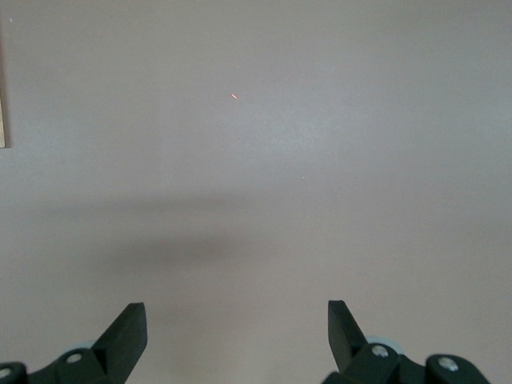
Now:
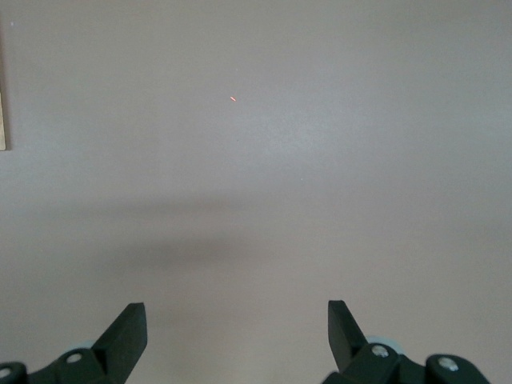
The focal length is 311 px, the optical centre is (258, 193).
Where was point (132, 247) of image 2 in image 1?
[132, 245]
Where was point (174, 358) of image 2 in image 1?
[174, 357]
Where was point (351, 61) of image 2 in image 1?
[353, 58]
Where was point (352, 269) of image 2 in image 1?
[353, 268]
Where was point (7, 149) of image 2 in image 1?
[7, 146]
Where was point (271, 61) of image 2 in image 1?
[273, 58]
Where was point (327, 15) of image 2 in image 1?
[329, 12]
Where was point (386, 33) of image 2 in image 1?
[388, 30]
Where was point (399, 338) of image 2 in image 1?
[400, 337]
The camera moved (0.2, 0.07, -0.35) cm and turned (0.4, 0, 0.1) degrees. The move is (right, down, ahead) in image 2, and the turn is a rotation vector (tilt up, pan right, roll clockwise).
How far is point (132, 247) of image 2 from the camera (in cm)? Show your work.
Same point in image 1: (132, 245)
Lens distortion: small
Without the rotation = (132, 245) rotated by (-0.4, 0, -0.1) degrees = (132, 247)
Parallax in x = 132 - 132 = 0 px, too small to triangulate
Estimated depth ≈ 58.9 cm
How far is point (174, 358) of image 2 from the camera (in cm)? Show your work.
Same point in image 1: (174, 357)
Lens distortion: small
Without the rotation = (174, 357) rotated by (-0.4, 0, -0.1) degrees = (174, 360)
Parallax in y = 360 - 358 = 2 px, too small to triangulate
Estimated depth ≈ 61.6 cm
